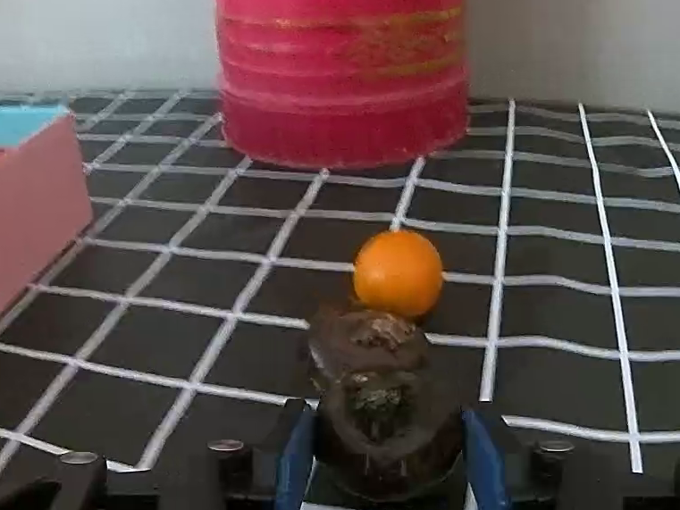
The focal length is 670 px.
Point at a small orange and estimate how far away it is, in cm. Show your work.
Location: (398, 265)
Endpoints: (355, 259), (441, 284)
Apparent size = sqrt((441 - 355)^2 + (284 - 259)^2) = 90 px
True size ≈ 3.1 cm
Depth = focal length * true size / apparent size = 670 * 3.1 / 90 = 23.1 cm
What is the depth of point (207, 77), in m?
0.51
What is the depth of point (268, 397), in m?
0.21
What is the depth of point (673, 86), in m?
0.44
